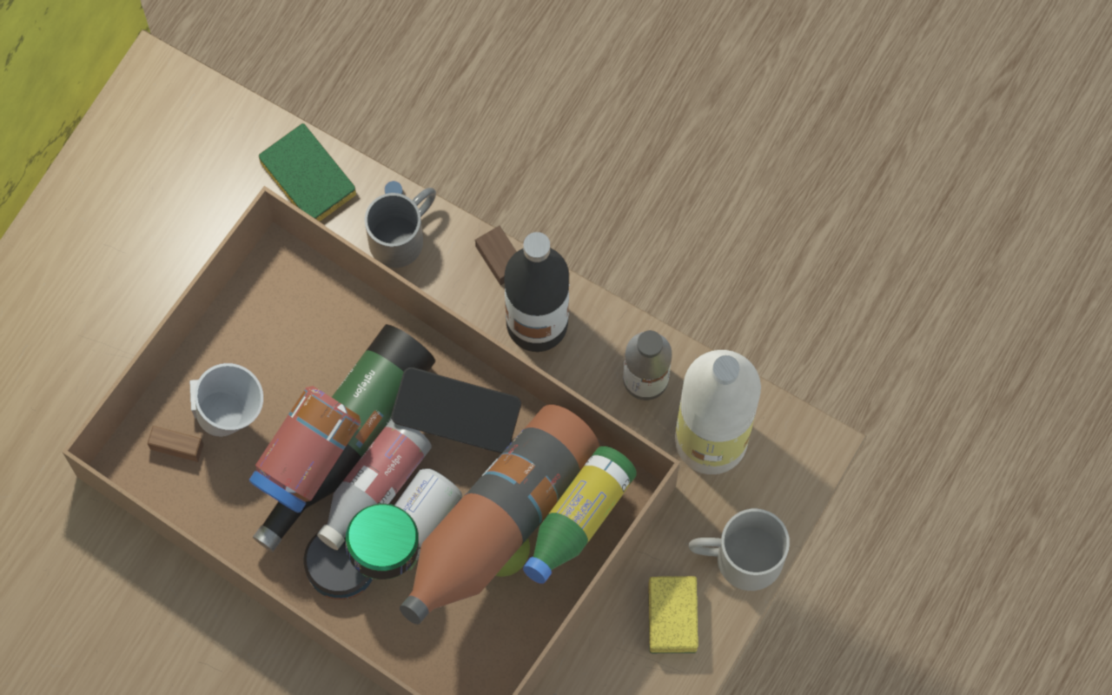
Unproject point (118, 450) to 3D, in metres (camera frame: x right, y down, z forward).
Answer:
(-0.527, 0.124, 3.720)

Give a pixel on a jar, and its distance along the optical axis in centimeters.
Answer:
(305,448), 356.7 centimeters

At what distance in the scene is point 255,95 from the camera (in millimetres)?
3854

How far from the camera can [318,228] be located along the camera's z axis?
12.100 ft

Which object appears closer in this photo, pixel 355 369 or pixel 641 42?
pixel 355 369

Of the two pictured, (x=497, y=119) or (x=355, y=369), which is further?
(x=497, y=119)

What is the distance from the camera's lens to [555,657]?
3.643 meters

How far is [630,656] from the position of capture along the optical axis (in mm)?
3655

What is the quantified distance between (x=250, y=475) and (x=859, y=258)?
50.00 inches

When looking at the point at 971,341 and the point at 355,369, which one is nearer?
the point at 355,369

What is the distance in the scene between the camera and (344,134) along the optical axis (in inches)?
184.55

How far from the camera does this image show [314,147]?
3.808m

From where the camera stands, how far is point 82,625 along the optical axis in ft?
12.016

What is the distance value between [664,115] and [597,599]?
1221 mm

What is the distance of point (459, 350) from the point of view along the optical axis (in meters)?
3.758

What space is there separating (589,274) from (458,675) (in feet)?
3.651

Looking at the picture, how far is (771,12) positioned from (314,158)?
3.837 feet

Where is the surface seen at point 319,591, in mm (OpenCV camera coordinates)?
(-280, 289, 3656)
